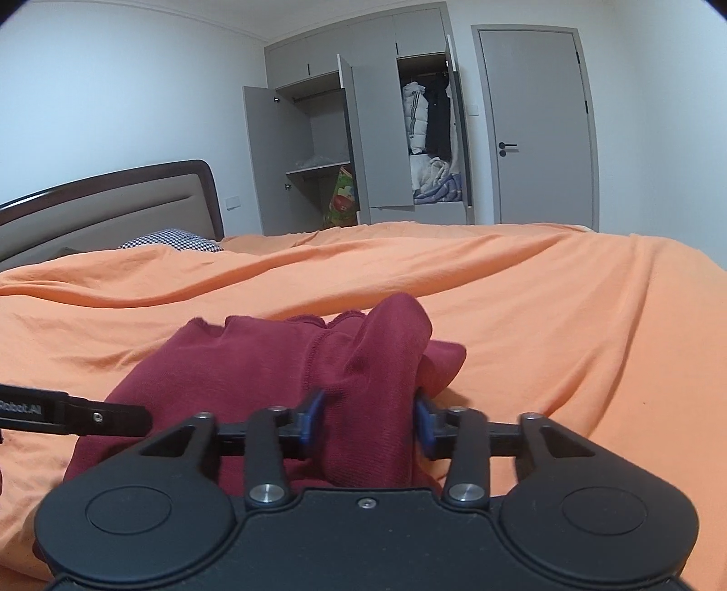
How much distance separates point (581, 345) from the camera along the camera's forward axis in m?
0.290

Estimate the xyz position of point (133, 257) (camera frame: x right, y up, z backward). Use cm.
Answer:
(-66.6, 15.7, -79.0)

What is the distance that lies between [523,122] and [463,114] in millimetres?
475

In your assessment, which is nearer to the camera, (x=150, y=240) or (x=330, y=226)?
(x=150, y=240)

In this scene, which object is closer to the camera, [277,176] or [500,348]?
[500,348]

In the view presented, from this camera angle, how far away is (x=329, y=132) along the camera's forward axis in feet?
10.343

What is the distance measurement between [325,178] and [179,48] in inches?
80.88

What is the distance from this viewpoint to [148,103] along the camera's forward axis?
5.132 feet

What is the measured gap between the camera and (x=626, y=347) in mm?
277

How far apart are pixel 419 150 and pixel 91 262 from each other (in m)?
2.535

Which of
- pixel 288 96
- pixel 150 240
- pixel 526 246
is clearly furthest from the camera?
pixel 288 96

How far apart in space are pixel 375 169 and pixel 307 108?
1257 millimetres

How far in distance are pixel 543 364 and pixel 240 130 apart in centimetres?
288.0

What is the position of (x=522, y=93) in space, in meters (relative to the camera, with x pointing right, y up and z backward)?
(1.174, 1.677, -2.013)

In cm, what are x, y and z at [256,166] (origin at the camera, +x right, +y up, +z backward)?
(-96.4, 126.3, -263.3)

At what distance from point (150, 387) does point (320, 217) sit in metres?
3.587

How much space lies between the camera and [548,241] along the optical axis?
0.592 m

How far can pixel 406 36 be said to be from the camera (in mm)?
2067

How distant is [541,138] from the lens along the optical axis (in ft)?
6.951

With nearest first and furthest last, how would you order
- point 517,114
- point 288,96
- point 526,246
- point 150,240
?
point 526,246, point 150,240, point 517,114, point 288,96

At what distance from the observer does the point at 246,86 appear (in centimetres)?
233.0

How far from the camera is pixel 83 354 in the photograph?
358 mm

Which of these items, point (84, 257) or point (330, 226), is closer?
point (84, 257)
